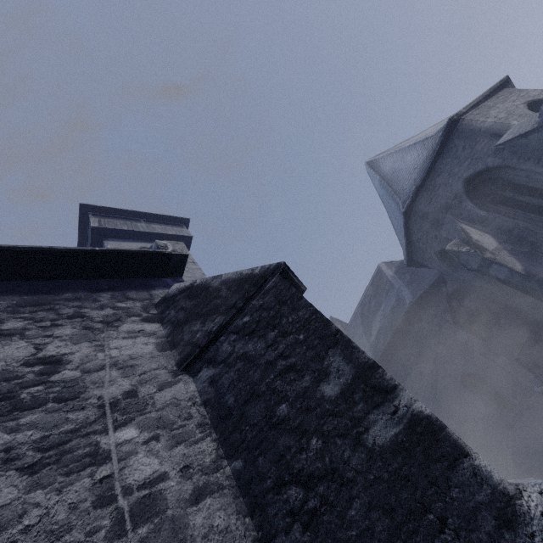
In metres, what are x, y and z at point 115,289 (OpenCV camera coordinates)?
(-2.34, 0.27, 4.08)

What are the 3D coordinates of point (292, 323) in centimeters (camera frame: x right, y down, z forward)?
(21, 52, 269)

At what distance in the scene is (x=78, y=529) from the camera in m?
1.78

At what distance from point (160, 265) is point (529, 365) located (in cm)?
1029

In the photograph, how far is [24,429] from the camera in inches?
85.5

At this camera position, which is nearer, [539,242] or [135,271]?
[135,271]

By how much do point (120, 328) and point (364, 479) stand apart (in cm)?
306

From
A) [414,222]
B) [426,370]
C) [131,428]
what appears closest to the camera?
[131,428]

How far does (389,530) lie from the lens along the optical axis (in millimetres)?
1682

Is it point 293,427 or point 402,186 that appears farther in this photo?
point 402,186

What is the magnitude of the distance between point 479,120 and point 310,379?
30.9ft

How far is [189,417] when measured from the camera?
267 cm

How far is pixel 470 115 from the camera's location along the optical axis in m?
8.05

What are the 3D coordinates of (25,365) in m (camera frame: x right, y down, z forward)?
(-2.39, 0.91, 2.64)

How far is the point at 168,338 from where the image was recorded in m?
3.48

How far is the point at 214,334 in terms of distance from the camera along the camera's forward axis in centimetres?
312

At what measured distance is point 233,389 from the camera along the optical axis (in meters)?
2.71

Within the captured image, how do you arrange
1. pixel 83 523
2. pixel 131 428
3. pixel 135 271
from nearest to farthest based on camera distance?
pixel 83 523 → pixel 131 428 → pixel 135 271

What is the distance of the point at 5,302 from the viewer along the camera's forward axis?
10.7ft

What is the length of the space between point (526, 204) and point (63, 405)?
34.0ft

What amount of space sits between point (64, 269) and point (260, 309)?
296 cm

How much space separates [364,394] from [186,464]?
1607 millimetres

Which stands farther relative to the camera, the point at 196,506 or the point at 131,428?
the point at 131,428
